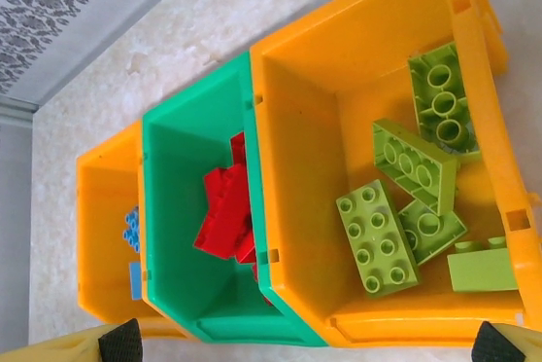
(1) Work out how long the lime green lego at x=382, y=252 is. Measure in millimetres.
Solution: That's around 61 mm.
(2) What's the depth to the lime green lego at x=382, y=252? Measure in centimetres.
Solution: Depth: 21.2 cm.
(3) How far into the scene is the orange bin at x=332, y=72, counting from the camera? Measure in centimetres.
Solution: The camera is 24.2 cm from the orange bin at x=332, y=72.
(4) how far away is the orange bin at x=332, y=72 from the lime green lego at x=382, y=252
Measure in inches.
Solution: ~4.6 in
